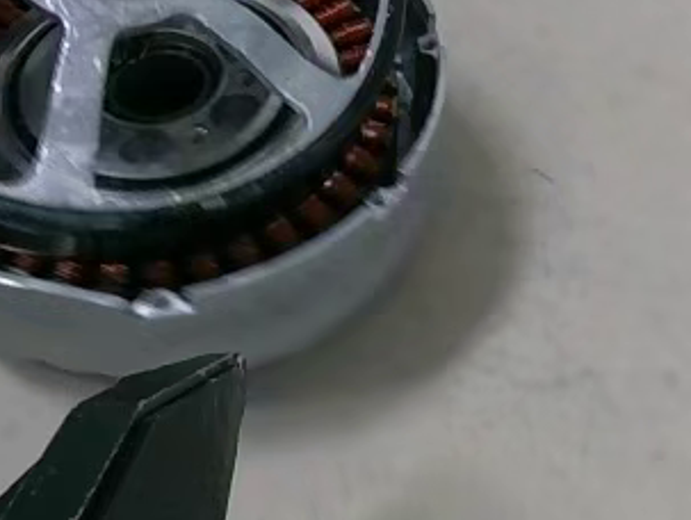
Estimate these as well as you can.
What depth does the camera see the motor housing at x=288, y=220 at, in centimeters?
13.0
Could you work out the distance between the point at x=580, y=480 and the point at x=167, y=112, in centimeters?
8.5
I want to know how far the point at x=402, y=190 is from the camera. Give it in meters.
0.134
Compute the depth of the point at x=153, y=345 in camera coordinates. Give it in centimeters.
13.1
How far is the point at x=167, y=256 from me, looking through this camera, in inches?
5.0
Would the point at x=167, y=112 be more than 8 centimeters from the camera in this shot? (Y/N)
Y
